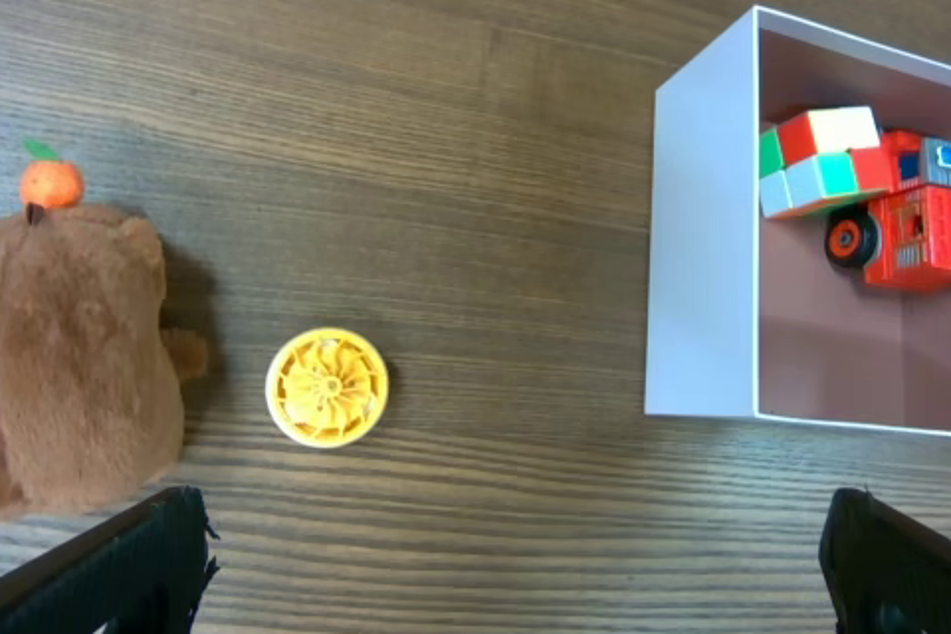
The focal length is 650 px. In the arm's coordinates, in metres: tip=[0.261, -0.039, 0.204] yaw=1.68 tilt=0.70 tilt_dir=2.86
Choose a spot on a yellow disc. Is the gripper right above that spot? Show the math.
Yellow disc: at (325, 377)
Going straight down, the gripper lands at: (374, 444)
Error right in the image ≈ -0.024 m
Error up in the image ≈ 0.030 m
Image right, in the arm's axes = (cos(yaw), sin(yaw)) = (cos(1.68), sin(1.68)) = (-0.109, 0.994)
Image up, in the arm's axes = (-sin(yaw), cos(yaw)) = (-0.994, -0.109)
Move = error right · image right + error up · image up = -0.024 · (-0.109, 0.994) + 0.030 · (-0.994, -0.109) = (-0.027, -0.027) m
Goal = tip + move = (0.261, -0.039) + (-0.027, -0.027) = (0.234, -0.066) m
Distance to move = √((-0.027)² + (-0.027)²) = 0.038 m
Lined up (within 0.02 m)? 0.038 ≥ 0.02, so no
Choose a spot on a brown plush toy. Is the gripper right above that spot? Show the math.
Brown plush toy: at (44, 367)
Going straight down, the gripper lands at: (374, 444)
Error right in the image ≈ -0.109 m
Error up in the image ≈ 0.028 m
Image right, in the arm's axes = (cos(yaw), sin(yaw)) = (cos(1.68), sin(1.68)) = (-0.109, 0.994)
Image up, in the arm's axes = (-sin(yaw), cos(yaw)) = (-0.994, -0.109)
Move = error right · image right + error up · image up = -0.109 · (-0.109, 0.994) + 0.028 · (-0.994, -0.109) = (-0.016, -0.111) m
Goal = tip + move = (0.261, -0.039) + (-0.016, -0.111) = (0.245, -0.150) m
Distance to move = √((-0.016)² + (-0.111)²) = 0.112 m
Lined up (within 0.02 m)? 0.112 ≥ 0.02, so no
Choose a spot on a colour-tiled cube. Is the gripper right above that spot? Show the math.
Colour-tiled cube: at (837, 129)
Going straight down, the gripper lands at: (374, 444)
Error right in the image ≈ 0.233 m
Error up in the image ≈ 0.167 m
Image right, in the arm's axes = (cos(yaw), sin(yaw)) = (cos(1.68), sin(1.68)) = (-0.109, 0.994)
Image up, in the arm's axes = (-sin(yaw), cos(yaw)) = (-0.994, -0.109)
Move = error right · image right + error up · image up = 0.233 · (-0.109, 0.994) + 0.167 · (-0.994, -0.109) = (-0.191, 0.213) m
Goal = tip + move = (0.261, -0.039) + (-0.191, 0.213) = (0.070, 0.174) m
Distance to move = √((-0.191)² + 0.213²) = 0.286 m
Lined up (within 0.02 m)? 0.286 ≥ 0.02, so no
